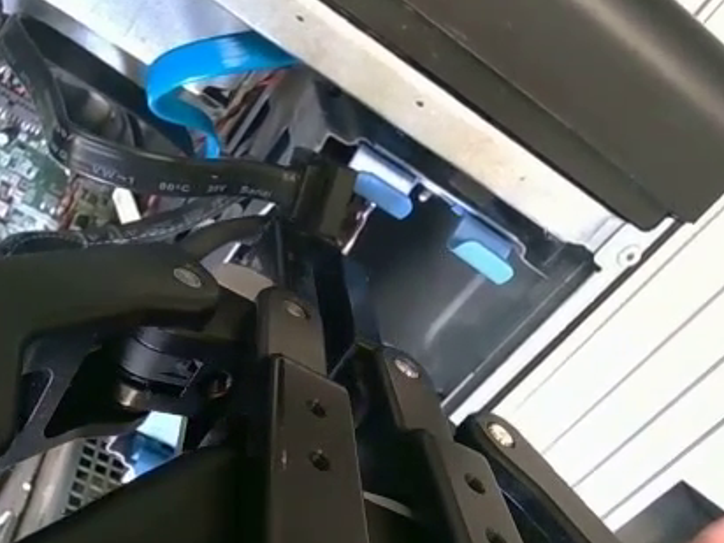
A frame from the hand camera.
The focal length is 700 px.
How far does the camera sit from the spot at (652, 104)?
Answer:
5.8 in.
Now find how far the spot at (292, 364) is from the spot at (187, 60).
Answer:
2.8 in.
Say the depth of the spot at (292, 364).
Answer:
4.0 in.
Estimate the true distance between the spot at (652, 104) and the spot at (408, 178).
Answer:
2.0 in.
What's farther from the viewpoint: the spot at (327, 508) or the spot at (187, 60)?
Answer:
The spot at (187, 60).
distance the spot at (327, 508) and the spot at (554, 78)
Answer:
3.9 in.
